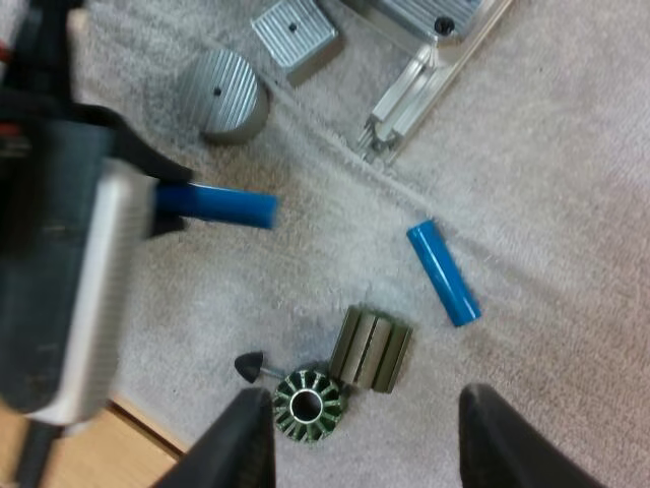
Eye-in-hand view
In camera coordinates, the round ribbed disc at 218,93 has a depth of 37.4 cm.
The camera's distance to the spot at pixel 512,376 comes out to 36.9 cm.
The camera sees the dark ribbed block at 373,349 at a depth of 34.3 cm.
Measured from the camera, the closer of the spot at pixel 401,48 and the spot at pixel 112,243 is the spot at pixel 112,243.
From the round ribbed disc at 218,93 to the dark ribbed block at 373,349 it is 17.8 cm.
